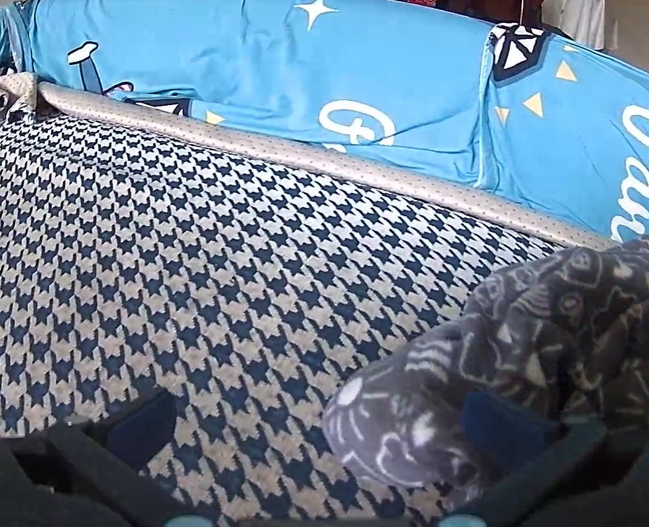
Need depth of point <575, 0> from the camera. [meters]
Approx. 1.397 m.
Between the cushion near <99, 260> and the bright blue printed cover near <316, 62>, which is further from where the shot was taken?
The bright blue printed cover.
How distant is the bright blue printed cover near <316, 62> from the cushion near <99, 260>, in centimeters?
Approx. 28.6 cm.
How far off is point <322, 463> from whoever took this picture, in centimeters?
Approx. 21.1 cm.
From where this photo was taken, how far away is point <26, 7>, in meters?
Approx. 0.539 m.
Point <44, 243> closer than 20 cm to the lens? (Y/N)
N.
